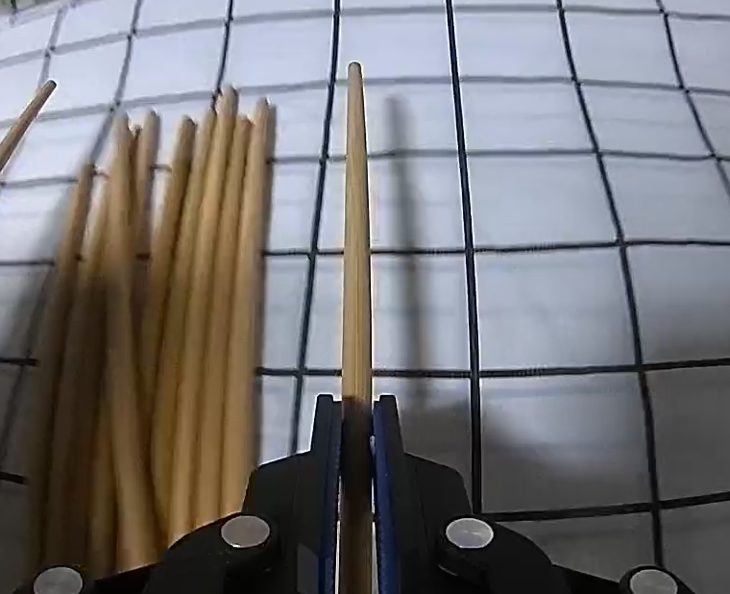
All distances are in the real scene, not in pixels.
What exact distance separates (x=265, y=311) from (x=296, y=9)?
0.139 meters

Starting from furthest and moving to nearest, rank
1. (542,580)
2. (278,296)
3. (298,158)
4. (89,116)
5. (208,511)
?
(89,116)
(298,158)
(278,296)
(208,511)
(542,580)

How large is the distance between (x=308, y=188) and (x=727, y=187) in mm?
145

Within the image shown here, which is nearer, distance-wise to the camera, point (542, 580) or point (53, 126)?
point (542, 580)

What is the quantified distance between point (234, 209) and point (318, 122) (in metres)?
0.047

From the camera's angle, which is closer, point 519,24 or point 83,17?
point 519,24

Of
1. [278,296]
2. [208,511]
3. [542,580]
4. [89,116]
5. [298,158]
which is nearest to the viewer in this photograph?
[542,580]

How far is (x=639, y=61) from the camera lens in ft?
0.679

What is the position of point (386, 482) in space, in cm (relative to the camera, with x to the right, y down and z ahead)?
(0.4, 3.0, 9.2)

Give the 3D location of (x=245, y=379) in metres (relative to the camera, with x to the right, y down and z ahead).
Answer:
(-0.032, 0.022, 0.158)

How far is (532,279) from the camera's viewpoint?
0.550 ft

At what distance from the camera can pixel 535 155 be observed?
0.622 feet

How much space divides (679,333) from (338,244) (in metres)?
0.105

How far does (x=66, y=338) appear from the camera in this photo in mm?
172

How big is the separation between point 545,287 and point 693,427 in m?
0.059

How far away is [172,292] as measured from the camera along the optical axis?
0.174 m

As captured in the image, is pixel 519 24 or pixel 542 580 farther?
pixel 519 24

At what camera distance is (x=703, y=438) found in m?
0.138

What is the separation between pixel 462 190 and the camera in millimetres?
186

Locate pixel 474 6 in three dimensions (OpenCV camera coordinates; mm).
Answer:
(46, -120, 222)

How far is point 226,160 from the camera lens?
19.8 cm

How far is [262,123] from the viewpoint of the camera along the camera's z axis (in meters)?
0.207

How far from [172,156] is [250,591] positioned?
0.171 m
